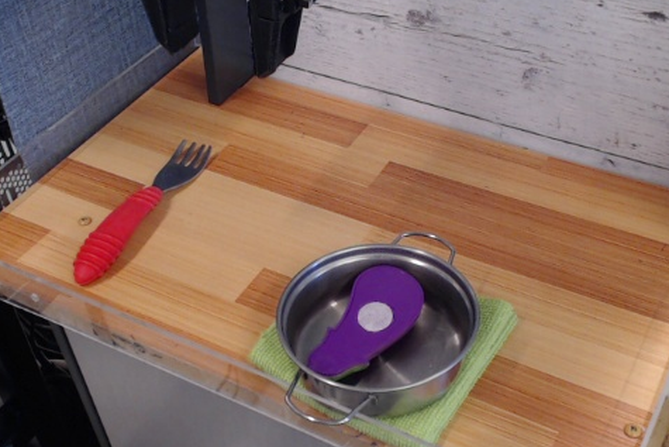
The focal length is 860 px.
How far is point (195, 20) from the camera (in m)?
0.448
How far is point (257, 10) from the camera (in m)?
0.394
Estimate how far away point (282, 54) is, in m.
0.428
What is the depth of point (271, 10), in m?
0.390
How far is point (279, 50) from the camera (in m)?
0.424
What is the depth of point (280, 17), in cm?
39.6
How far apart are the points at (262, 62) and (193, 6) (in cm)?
6.0
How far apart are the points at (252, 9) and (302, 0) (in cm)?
2.3
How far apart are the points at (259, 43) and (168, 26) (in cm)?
5.5
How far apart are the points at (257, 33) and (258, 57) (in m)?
0.013
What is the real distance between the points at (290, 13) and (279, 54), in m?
0.021
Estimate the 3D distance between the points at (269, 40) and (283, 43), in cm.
2.4
